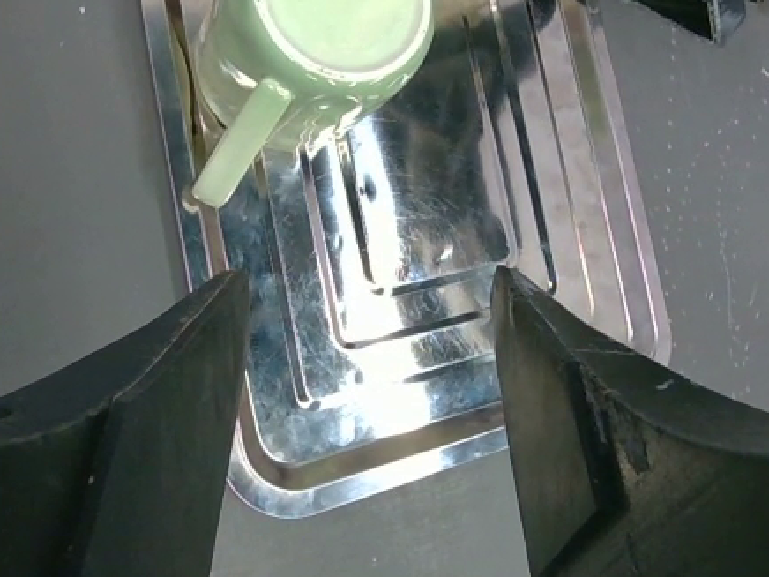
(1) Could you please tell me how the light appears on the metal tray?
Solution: Bright, with shiny reflections
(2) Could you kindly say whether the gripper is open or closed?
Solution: The gripper is open, with a wide gap between its two dark jaws.
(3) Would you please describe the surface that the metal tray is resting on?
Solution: The tray is resting on a plain grey surface.
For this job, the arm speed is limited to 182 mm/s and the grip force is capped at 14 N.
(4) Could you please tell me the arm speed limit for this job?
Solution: 182 mm/s
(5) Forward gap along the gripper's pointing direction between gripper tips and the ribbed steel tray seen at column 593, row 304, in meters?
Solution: Still 0.123 m.
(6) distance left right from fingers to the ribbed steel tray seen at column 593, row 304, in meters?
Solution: Something like 0.127 m to the right.
